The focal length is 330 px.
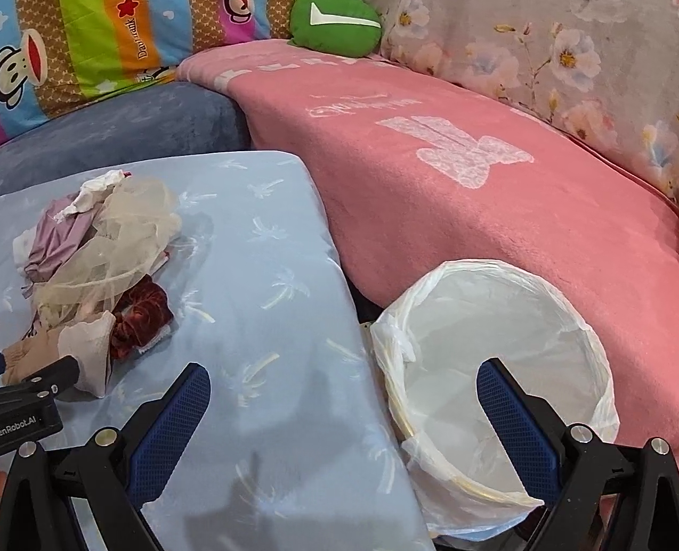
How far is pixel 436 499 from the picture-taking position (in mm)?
189

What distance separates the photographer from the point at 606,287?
29.8 cm

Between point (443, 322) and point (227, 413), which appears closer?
point (227, 413)

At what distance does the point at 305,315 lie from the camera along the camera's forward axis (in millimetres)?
277

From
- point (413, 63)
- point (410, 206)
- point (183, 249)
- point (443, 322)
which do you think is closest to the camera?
point (183, 249)

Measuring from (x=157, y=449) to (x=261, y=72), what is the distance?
0.85m

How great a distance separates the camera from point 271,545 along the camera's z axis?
0.484 feet

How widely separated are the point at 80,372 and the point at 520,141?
77.0 centimetres

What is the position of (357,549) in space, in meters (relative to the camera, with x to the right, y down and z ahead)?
(0.010, 0.169, 0.151)

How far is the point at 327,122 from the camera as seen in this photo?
49.4cm

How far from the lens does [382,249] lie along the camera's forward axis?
1.577ft

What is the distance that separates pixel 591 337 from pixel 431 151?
1.072ft

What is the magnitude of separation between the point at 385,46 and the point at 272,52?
0.43 metres

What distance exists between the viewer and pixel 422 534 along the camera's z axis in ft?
0.53

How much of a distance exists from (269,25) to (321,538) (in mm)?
1351

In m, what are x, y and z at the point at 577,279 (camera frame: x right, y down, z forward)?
(0.267, 0.004, 0.302)

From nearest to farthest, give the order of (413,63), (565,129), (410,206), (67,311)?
(67,311), (410,206), (565,129), (413,63)

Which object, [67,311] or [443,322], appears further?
[443,322]

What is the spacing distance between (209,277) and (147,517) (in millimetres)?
216

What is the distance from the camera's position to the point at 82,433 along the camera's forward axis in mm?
168

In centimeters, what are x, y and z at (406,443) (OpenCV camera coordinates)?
(4.4, 11.1, 19.5)

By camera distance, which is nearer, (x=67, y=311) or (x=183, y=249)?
(x=67, y=311)

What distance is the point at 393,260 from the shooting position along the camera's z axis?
18.48 inches
